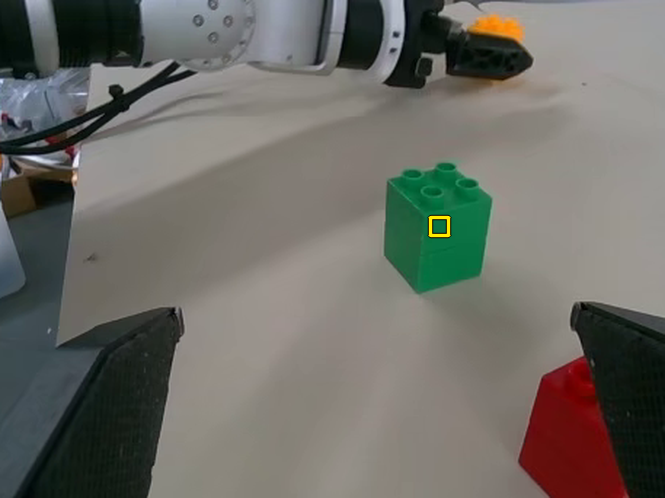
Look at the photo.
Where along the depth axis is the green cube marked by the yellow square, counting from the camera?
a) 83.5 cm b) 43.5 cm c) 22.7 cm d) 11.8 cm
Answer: c
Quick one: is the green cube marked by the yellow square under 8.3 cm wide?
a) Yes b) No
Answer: a
